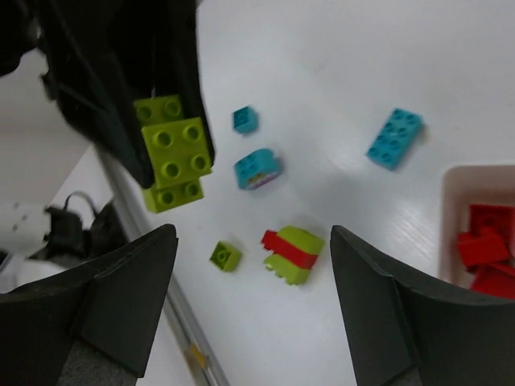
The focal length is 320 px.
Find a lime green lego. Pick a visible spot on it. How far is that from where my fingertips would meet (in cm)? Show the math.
Where the fingertips would meet: at (252, 231), depth ≈ 14.9 cm
Lime green lego: at (226, 256), depth ≈ 42.7 cm
Ahead = object depth − fingertip depth = 42.7 − 14.9 = 27.8 cm
Right of the fingertips ≈ -4.6 cm
Down from the fingertips ≈ 7.1 cm
Straight-line distance = √(ahead² + right² + down²) = √(27.8² + (-4.6)² + 7.1²) = 29.1 cm
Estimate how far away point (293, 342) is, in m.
0.369
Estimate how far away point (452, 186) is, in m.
0.252
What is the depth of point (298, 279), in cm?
36.4
